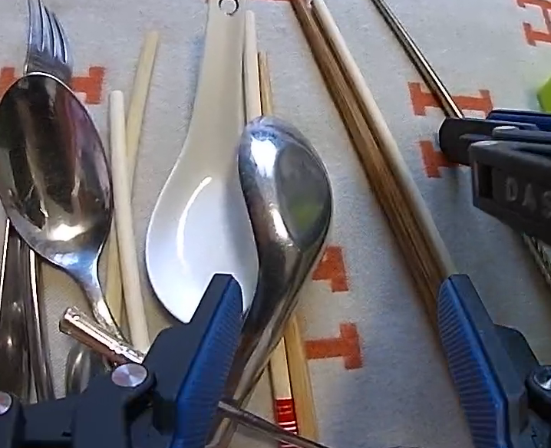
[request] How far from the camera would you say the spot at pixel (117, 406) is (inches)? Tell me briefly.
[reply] Relative to the camera, the spot at pixel (117, 406) sits at a depth of 3.0 inches.
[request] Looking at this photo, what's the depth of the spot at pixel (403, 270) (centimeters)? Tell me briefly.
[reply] Relative to the camera, the spot at pixel (403, 270) sits at a depth of 17.3 centimeters.
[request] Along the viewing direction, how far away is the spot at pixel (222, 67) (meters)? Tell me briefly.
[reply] Looking through the camera, the spot at pixel (222, 67) is about 0.168 meters away.
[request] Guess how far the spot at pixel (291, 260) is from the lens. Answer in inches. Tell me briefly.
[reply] The camera sees the spot at pixel (291, 260) at a depth of 5.6 inches.
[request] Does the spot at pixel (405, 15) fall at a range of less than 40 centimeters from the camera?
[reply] yes
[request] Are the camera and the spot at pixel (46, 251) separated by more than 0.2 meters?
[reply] no
